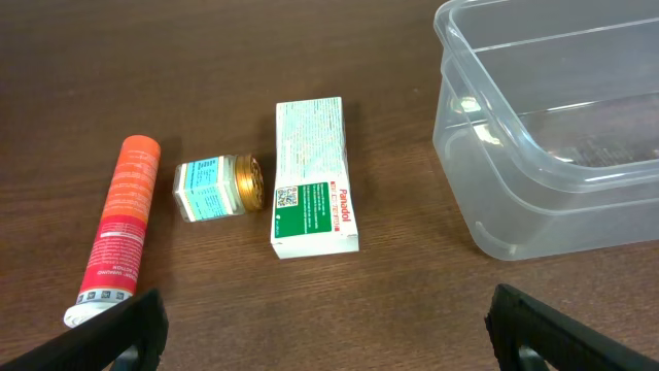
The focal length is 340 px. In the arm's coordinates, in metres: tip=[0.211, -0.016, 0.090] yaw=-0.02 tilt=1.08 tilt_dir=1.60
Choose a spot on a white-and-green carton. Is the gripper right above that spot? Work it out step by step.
White-and-green carton: at (314, 226)
Where the gripper would land: (346, 361)
Error right in the image ~ -0.016 m
Error up in the image ~ 0.069 m
Image right, in the arm's axes = (cos(yaw), sin(yaw)) = (cos(-0.02), sin(-0.02)) = (1.000, -0.020)
Image up, in the arm's axes = (-sin(yaw), cos(yaw)) = (0.020, 1.000)
Move = error right * image right + error up * image up = -0.016 * (1.000, -0.020) + 0.069 * (0.020, 1.000) = (-0.015, 0.069) m
New position = tip + move = (0.211, -0.016) + (-0.015, 0.069) = (0.196, 0.053) m
Distance to move = sqrt((-0.015)**2 + 0.069**2) = 0.071 m
Lined up (within 0.02 m)? 0.071 >= 0.02, so no
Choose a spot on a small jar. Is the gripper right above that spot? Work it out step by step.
Small jar: at (218, 181)
Where the gripper would land: (346, 361)
Error right in the image ~ -0.077 m
Error up in the image ~ 0.097 m
Image right, in the arm's axes = (cos(yaw), sin(yaw)) = (cos(-0.02), sin(-0.02)) = (1.000, -0.020)
Image up, in the arm's axes = (-sin(yaw), cos(yaw)) = (0.020, 1.000)
Move = error right * image right + error up * image up = -0.077 * (1.000, -0.020) + 0.097 * (0.020, 1.000) = (-0.075, 0.099) m
New position = tip + move = (0.211, -0.016) + (-0.075, 0.099) = (0.136, 0.083) m
Distance to move = sqrt((-0.075)**2 + 0.099**2) = 0.124 m
Lined up (within 0.02 m)? 0.124 >= 0.02, so no
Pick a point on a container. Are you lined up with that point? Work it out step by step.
Container: at (546, 137)
Where the gripper would land: (346, 361)
Error right in the image ~ 0.155 m
Error up in the image ~ 0.150 m
Image right, in the arm's axes = (cos(yaw), sin(yaw)) = (cos(-0.02), sin(-0.02)) = (1.000, -0.020)
Image up, in the arm's axes = (-sin(yaw), cos(yaw)) = (0.020, 1.000)
Move = error right * image right + error up * image up = 0.155 * (1.000, -0.020) + 0.150 * (0.020, 1.000) = (0.158, 0.147) m
New position = tip + move = (0.211, -0.016) + (0.158, 0.147) = (0.369, 0.131) m
Distance to move = sqrt(0.158**2 + 0.147**2) = 0.216 m
Lined up (within 0.02 m)? 0.216 >= 0.02, so no
